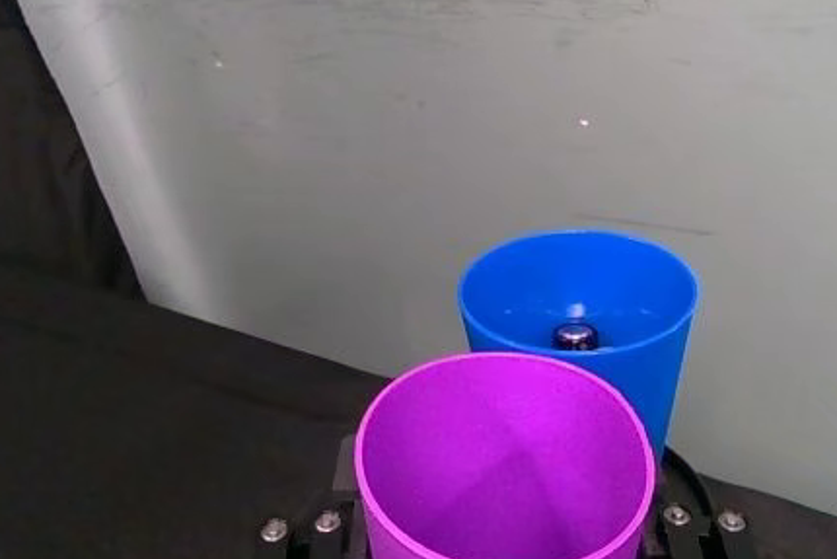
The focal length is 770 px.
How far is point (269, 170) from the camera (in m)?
0.856
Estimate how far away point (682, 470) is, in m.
0.251
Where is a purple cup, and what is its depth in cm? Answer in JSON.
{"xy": [505, 464], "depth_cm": 14.8}
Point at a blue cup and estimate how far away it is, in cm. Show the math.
Location: (608, 283)
Opposite edges: (488, 252), (680, 364)
Size in the image = √((680 − 488)² + (364 − 252)²) = 222 px
True size ≈ 6.4 cm
Depth = focal length × true size / size in the image = 770 × 6.4 / 222 = 22.2 cm
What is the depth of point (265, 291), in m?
0.982
